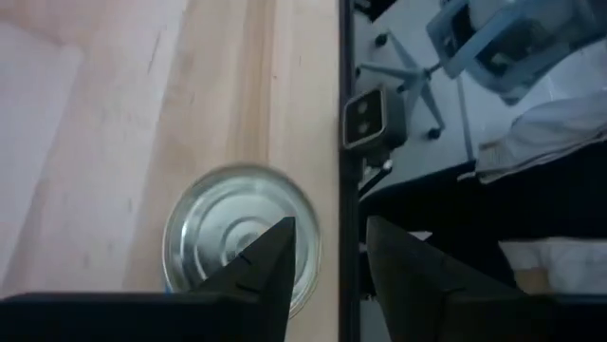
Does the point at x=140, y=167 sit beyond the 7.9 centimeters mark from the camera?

yes

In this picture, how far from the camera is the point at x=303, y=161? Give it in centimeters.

24.5 centimeters

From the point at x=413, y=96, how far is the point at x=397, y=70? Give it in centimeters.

15.3 centimeters

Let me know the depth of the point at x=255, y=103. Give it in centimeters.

23.5 centimeters

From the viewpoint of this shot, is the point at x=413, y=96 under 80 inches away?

yes

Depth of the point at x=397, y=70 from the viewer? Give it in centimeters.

156.1 centimeters

